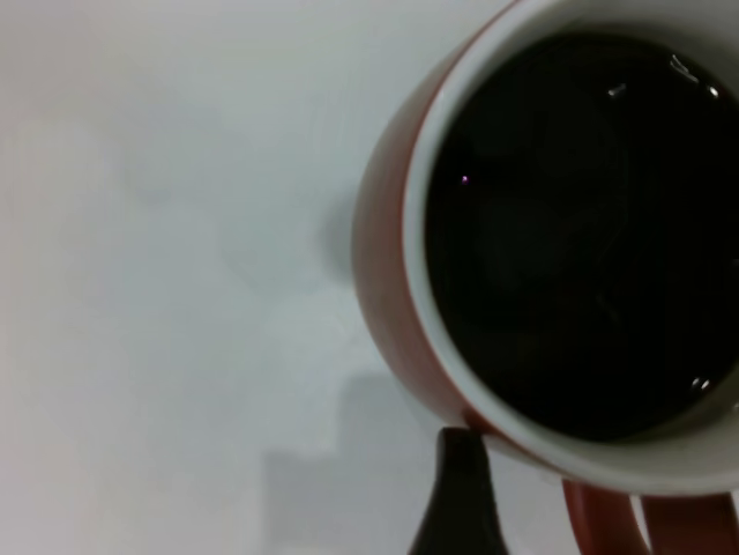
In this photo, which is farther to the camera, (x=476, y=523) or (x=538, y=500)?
(x=538, y=500)

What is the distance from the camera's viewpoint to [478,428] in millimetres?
129

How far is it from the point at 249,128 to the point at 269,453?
9.5cm

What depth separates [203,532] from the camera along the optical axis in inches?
8.08

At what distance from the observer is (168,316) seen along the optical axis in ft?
0.670

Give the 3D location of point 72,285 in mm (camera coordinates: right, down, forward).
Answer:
(-84, 0, 203)

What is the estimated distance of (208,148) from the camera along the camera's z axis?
204 millimetres

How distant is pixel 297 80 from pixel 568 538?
156mm

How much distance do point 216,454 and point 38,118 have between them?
0.109 meters

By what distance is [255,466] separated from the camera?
0.205m

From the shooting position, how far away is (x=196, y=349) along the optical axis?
20.4 cm

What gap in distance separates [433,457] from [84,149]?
13.5 cm

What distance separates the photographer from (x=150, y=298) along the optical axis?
0.204 metres

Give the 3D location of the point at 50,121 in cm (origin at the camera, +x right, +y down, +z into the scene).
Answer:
(-8.9, -4.6, 20.2)

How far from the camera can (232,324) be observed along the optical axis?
0.205 meters

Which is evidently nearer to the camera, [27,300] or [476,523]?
[476,523]
